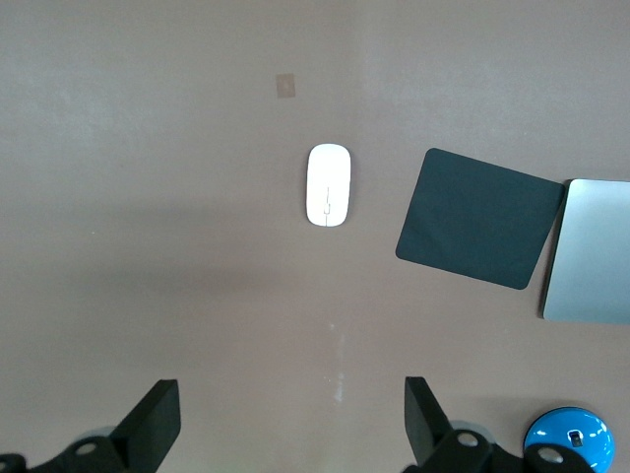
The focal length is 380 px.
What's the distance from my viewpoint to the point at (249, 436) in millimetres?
629
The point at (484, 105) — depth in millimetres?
511
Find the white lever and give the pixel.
No white lever visible.
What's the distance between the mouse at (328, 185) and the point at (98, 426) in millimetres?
548
